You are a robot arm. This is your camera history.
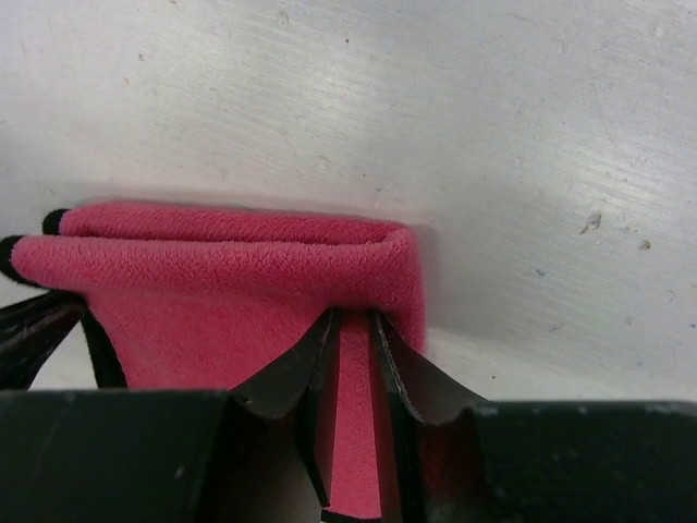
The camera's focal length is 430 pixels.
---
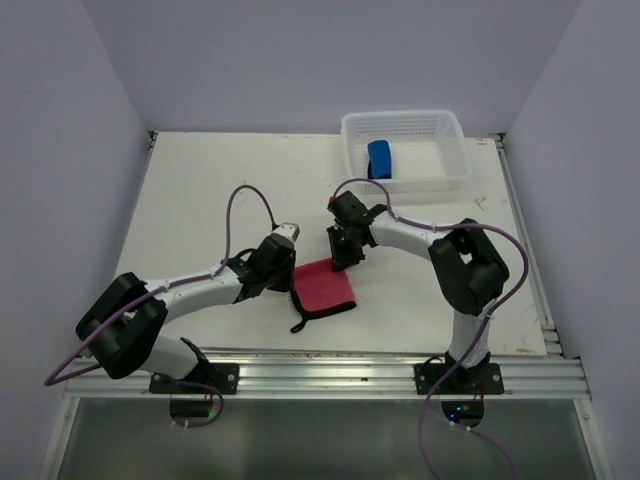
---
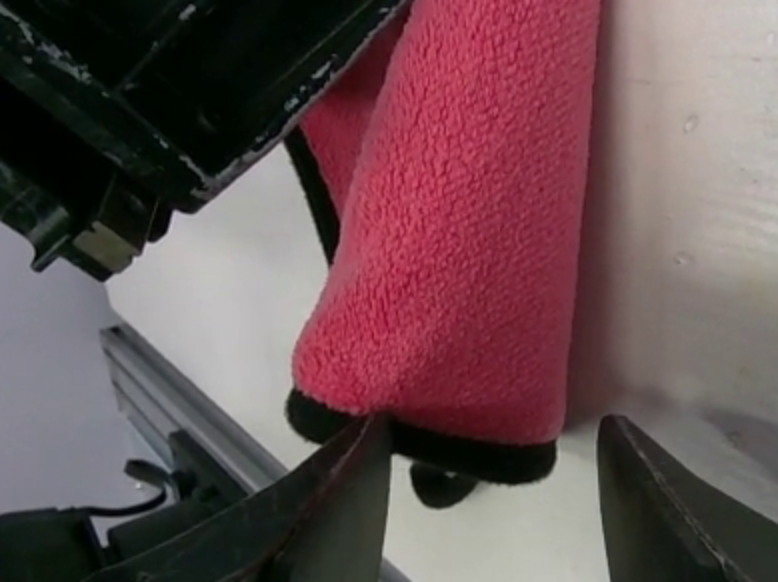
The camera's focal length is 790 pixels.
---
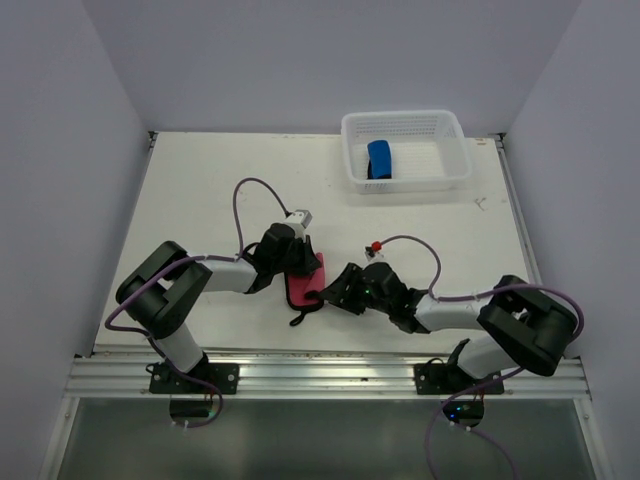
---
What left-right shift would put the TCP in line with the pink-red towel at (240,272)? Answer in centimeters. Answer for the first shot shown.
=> left 3.5 centimeters
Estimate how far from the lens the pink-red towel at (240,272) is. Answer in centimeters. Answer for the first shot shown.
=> 13.4 centimeters
